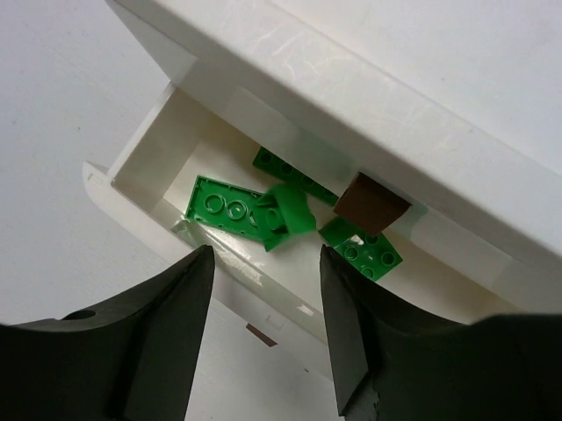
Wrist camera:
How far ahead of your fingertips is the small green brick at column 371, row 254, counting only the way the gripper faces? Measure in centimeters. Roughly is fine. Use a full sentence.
The fingertips would come level with the small green brick at column 371, row 254 after a forward move of 4 cm.
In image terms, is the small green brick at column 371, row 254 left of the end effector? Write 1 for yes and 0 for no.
0
